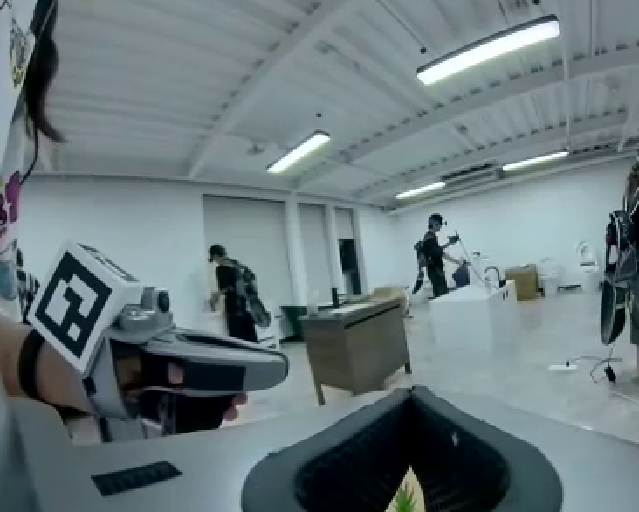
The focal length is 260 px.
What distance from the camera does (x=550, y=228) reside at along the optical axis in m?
3.729

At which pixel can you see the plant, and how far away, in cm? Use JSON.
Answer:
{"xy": [404, 500], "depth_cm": 42.0}

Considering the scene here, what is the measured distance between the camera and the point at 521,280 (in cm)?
388.0

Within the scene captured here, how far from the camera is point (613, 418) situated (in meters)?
0.673

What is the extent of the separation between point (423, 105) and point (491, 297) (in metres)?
2.381

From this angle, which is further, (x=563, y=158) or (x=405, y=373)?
(x=563, y=158)

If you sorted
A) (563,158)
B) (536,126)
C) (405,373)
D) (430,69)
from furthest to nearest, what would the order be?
1. (563,158)
2. (536,126)
3. (405,373)
4. (430,69)

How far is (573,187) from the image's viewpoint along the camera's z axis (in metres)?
3.339

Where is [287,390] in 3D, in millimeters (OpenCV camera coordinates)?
(-381, 1332, 2575)

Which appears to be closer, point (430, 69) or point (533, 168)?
point (430, 69)

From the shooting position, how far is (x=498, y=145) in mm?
3425

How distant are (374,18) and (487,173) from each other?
3.741m

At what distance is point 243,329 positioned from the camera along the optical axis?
3.588 m

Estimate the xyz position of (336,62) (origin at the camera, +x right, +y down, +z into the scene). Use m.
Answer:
(0.040, -1.733, 2.122)

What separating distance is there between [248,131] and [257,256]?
2.082 m

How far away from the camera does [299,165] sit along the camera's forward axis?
433.5cm

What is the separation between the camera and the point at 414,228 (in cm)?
490.4

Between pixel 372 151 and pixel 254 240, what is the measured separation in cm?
246.0
